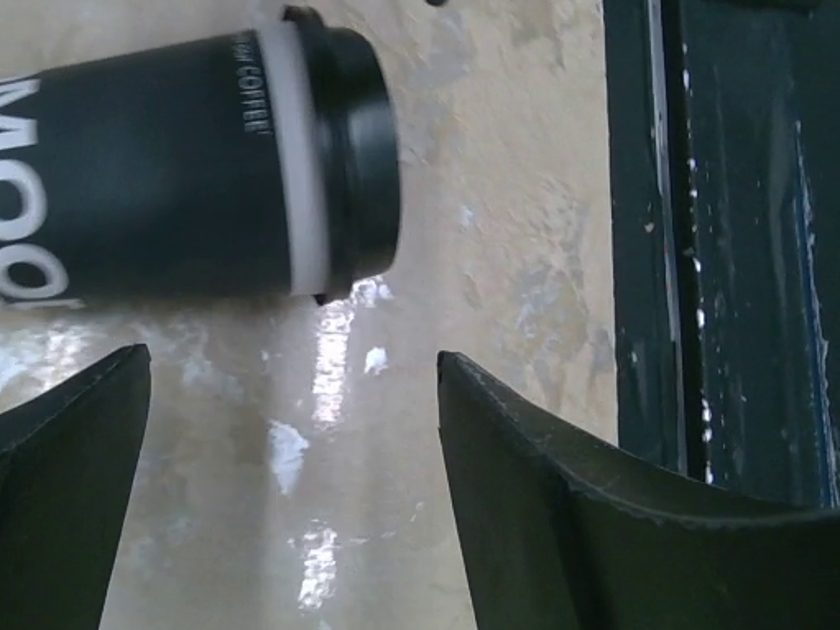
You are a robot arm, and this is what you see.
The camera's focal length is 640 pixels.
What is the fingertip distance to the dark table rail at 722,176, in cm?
25.4

